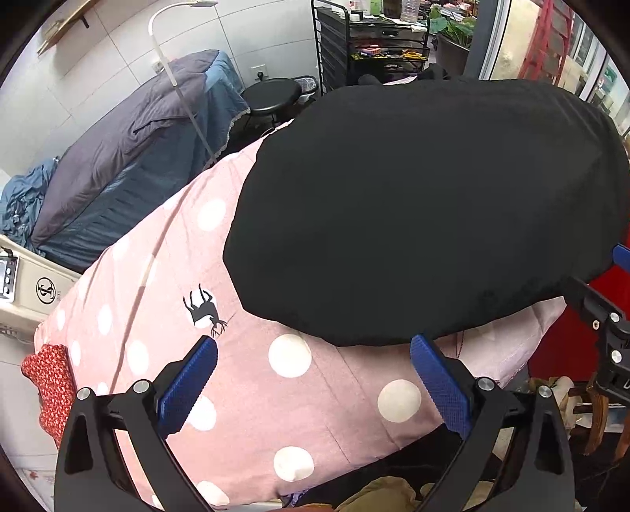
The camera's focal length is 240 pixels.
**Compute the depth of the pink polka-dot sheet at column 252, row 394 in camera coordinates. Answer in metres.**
0.266 m.

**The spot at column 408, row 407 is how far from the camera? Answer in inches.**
8.9 in.

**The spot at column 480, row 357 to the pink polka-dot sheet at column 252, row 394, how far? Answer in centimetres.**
28.5 cm.

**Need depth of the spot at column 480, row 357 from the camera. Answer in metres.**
0.224 m.

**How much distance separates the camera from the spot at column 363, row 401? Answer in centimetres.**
24.2 cm.

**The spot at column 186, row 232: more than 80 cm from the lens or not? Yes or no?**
No.

